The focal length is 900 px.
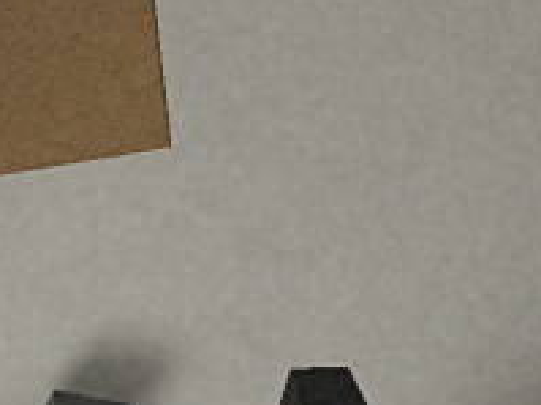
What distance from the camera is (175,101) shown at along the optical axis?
0.998 feet

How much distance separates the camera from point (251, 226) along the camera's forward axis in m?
0.351

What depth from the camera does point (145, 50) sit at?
7.16 inches

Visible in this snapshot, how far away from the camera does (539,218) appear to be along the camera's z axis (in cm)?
38.0

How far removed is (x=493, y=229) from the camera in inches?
14.94
